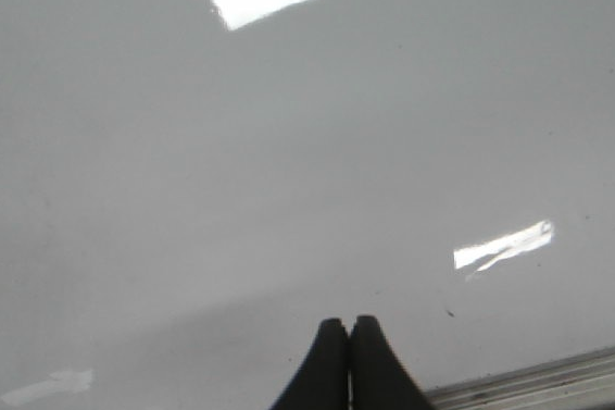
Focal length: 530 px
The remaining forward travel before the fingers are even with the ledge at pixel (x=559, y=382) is 2 inches.
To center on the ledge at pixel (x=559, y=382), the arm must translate right.
